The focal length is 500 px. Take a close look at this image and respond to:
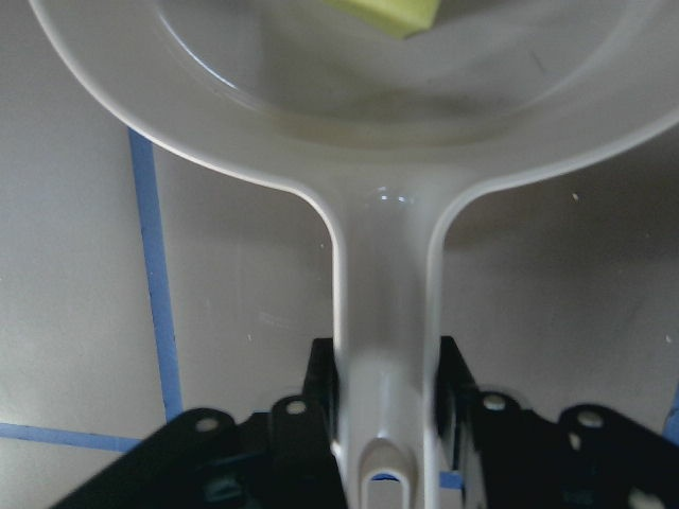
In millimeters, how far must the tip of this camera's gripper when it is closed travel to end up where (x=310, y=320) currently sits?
74

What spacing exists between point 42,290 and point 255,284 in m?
0.107

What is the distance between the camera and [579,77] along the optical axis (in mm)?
171

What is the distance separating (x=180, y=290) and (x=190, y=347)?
0.030 m

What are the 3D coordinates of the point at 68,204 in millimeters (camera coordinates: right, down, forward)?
(-126, -22, 223)

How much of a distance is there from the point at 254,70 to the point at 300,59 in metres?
0.018

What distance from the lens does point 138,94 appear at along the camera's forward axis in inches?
6.02

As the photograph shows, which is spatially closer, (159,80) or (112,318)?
(159,80)

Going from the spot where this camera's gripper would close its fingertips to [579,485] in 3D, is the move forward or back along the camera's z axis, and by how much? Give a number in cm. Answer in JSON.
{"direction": "back", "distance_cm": 6.0}

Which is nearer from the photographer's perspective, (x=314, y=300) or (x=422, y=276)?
(x=422, y=276)

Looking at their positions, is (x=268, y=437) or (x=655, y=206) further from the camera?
(x=655, y=206)

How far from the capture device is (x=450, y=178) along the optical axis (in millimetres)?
145

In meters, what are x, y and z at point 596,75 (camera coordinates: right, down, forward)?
(0.084, -0.060, 0.168)

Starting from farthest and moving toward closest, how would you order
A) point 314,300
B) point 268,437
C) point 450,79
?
point 314,300
point 450,79
point 268,437

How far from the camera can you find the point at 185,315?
0.234 meters

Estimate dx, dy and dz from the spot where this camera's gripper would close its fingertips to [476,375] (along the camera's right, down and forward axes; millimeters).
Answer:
(47, 18, 68)

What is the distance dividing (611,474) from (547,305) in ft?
0.402

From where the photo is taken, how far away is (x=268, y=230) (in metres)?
0.216

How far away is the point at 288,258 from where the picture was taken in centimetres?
21.9

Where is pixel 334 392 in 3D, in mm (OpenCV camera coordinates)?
(-4, 41, 144)

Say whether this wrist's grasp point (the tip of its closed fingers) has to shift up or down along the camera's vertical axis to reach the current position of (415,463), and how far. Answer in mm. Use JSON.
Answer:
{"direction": "down", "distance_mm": 25}

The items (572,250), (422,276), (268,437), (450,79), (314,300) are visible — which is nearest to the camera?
(268,437)

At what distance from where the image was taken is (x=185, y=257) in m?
0.224

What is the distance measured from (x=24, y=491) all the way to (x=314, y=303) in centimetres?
21.5

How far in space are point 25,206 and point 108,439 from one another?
129 mm

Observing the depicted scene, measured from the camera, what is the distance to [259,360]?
0.779ft

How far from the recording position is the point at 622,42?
16.5 centimetres
